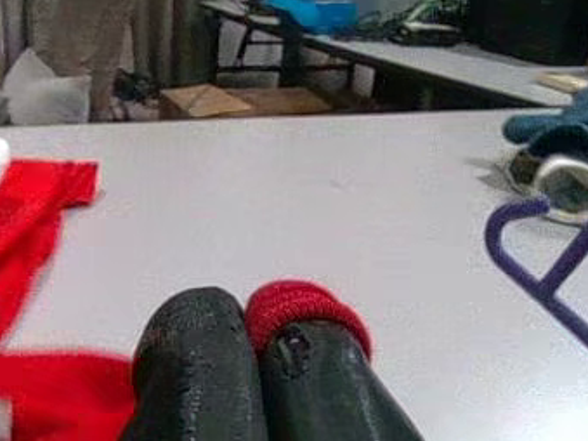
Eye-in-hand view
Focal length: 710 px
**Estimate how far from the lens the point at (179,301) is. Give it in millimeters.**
90 mm, roughly.

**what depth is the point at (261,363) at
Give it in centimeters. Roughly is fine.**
Roughly 8 cm.

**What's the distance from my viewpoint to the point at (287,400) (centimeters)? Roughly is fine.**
The depth is 7 cm.

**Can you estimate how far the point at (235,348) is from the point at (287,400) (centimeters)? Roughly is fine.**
I'd say 1 cm.

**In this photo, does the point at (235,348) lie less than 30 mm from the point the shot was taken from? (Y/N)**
N

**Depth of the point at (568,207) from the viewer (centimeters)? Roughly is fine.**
I'd estimate 66 cm.

